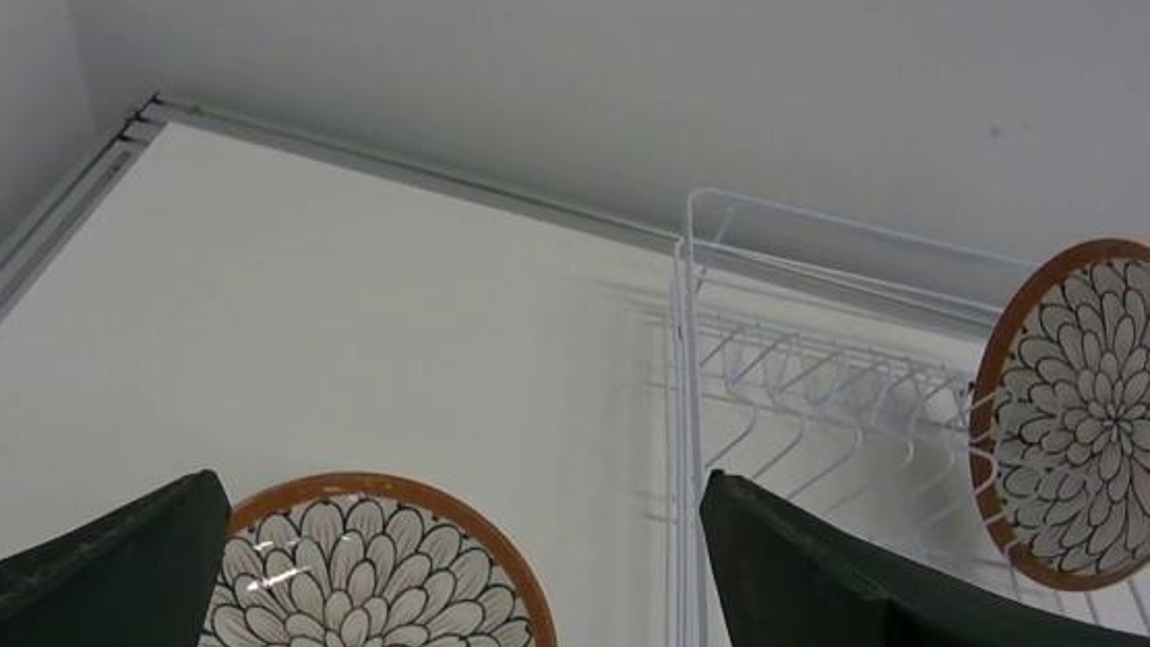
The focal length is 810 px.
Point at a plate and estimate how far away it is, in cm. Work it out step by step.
Location: (1060, 408)
Edges: (1060, 255), (1060, 588)
Size in pixels = 588 - 255 = 333 px
Actual size ~ 19.9 cm
Depth = focal length * actual size / size in pixels = 810 * 19.9 / 333 = 48.4 cm
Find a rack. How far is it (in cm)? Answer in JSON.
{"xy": [822, 373], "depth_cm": 62.5}
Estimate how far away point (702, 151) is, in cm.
68.1
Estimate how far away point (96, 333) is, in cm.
52.9
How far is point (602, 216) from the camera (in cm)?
71.5
